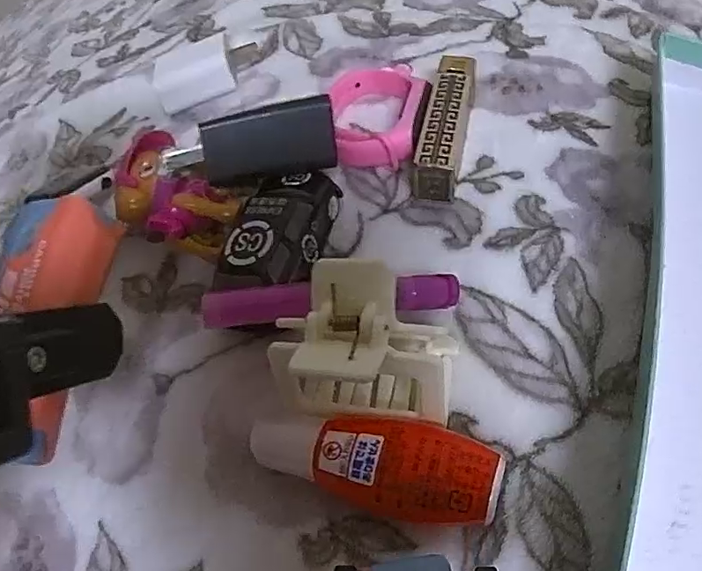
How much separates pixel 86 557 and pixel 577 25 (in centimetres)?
35.4

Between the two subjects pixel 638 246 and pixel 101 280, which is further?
pixel 638 246

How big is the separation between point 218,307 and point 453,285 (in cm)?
7.3

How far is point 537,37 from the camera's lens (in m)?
0.271

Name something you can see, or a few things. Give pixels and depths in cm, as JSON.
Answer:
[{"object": "teal tray", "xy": [655, 348], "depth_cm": 13.4}, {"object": "orange glue bottle", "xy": [400, 467], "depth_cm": 13.8}]

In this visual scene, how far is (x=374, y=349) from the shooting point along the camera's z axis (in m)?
0.135

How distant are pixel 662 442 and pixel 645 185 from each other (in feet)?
0.369

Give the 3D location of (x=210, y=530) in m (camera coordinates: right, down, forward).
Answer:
(-0.047, 0.077, 0.159)

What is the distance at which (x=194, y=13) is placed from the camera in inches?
15.06

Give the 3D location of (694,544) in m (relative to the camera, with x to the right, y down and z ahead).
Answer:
(0.100, 0.070, 0.121)

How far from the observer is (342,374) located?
0.128m

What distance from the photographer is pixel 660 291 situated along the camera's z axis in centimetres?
14.6

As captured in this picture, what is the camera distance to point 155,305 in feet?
0.712

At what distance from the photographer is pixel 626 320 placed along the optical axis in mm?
169

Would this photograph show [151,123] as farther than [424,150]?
Yes

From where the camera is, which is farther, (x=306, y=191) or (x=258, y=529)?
(x=306, y=191)

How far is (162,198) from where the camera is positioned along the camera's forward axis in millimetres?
202

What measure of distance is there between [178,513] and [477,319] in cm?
12.1
